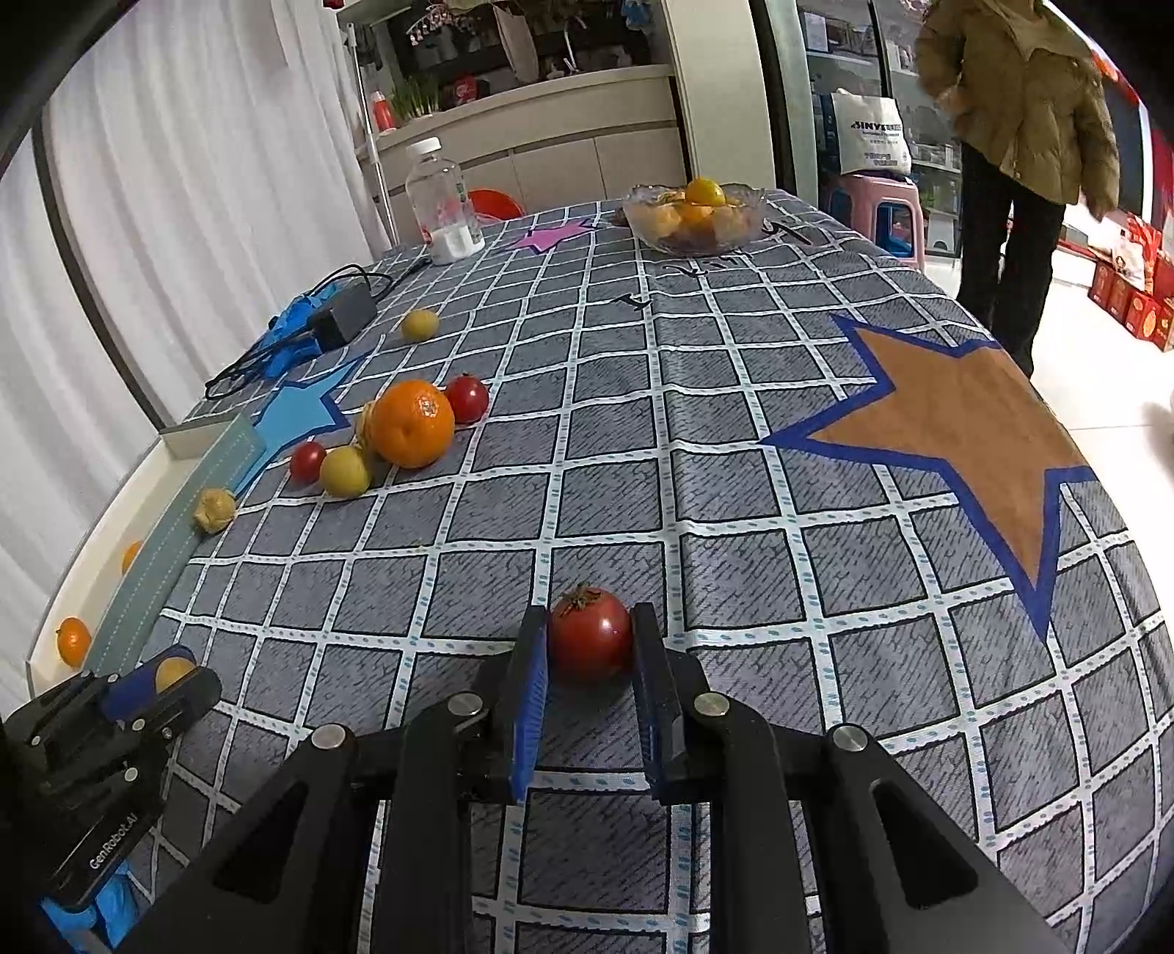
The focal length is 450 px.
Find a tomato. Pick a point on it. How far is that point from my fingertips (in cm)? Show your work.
Where the fingertips would meet: pixel (595, 626), depth ≈ 12.9 cm
Tomato: pixel (588, 641), depth ≈ 10.4 cm
Forward = object depth - fingertip depth = 10.4 - 12.9 = -2.5 cm
Right of the fingertips ≈ -0.2 cm
Down from the fingertips ≈ -0.4 cm
Total distance = √(forward² + right² + down²) = √((-2.5)² + (-0.2)² + (-0.4)²) = 2.5 cm
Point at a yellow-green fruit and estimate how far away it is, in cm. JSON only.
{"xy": [344, 475], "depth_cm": 18.6}
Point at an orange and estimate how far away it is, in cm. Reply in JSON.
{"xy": [409, 428], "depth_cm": 18.0}
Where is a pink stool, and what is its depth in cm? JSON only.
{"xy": [870, 203], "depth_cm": 106.5}
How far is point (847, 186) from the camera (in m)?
1.097
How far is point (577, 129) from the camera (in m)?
1.110
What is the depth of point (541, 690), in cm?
9.2
